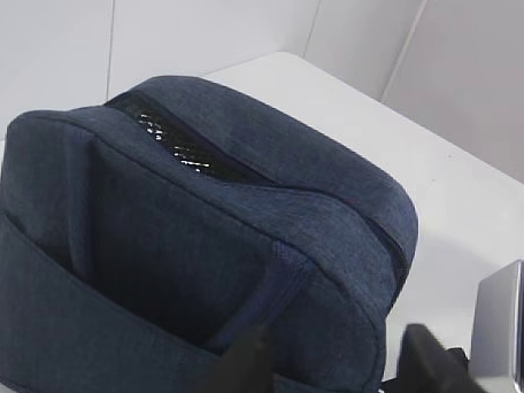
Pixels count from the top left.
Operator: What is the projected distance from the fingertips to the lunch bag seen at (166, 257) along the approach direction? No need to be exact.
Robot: 0.15 m.
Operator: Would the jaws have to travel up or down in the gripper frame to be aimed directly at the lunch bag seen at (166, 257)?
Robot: Move down.
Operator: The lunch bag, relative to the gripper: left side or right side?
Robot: The answer is left.
